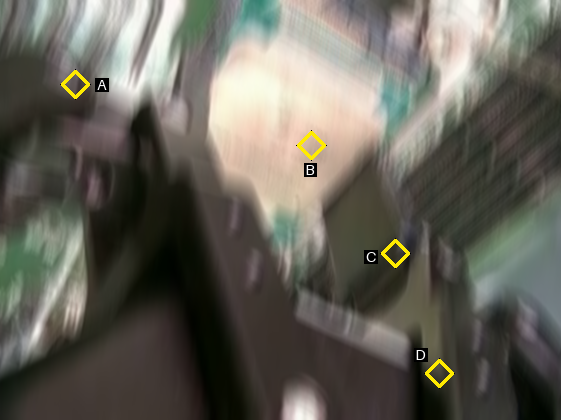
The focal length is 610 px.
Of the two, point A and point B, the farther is point B.
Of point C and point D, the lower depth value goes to point D.
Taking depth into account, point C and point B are 1.5 inches apart.
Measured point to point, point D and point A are 3.0 inches apart.
